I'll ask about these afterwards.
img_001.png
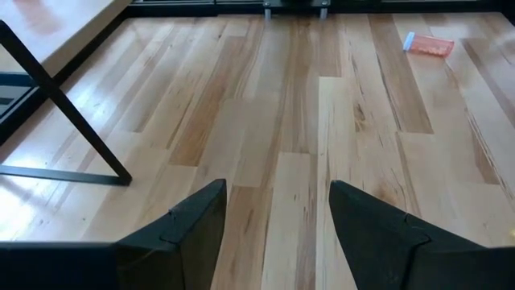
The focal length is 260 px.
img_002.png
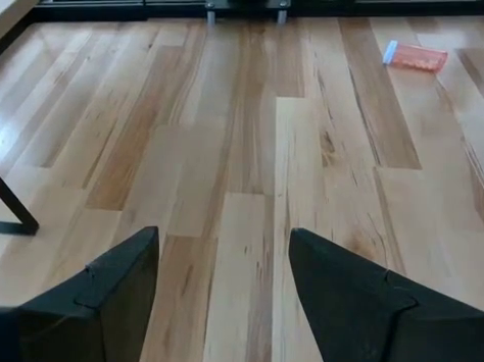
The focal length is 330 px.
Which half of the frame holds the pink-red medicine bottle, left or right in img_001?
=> right
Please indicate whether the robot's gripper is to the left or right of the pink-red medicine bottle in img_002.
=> left
